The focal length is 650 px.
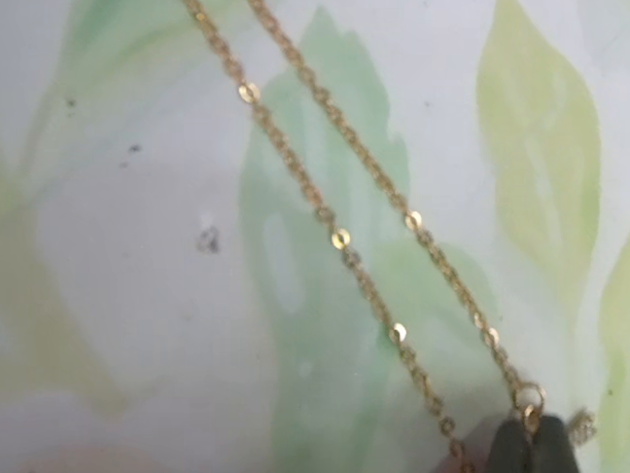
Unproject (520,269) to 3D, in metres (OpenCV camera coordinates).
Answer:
(0.031, 0.005, 0.101)

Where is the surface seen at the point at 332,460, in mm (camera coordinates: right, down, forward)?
(3, 27, 98)

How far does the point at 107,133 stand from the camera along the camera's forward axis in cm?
8.9

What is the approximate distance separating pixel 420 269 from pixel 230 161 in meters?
0.03

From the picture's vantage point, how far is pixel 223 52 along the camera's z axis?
0.298 feet

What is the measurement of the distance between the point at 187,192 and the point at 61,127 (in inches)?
0.59

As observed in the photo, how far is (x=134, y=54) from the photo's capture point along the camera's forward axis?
89 mm

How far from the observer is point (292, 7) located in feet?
0.30

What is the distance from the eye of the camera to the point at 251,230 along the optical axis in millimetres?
93

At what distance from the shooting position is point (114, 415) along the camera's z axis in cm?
9.2

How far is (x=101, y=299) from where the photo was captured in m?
0.09

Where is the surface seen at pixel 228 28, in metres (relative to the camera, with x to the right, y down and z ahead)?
(-0.011, -0.026, 0.091)

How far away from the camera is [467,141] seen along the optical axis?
0.10m

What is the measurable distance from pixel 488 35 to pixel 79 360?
0.07 m

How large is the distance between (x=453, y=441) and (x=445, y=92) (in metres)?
0.05

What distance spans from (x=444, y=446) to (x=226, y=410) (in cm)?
3.0

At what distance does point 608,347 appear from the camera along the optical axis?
105 mm

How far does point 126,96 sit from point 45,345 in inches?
1.07
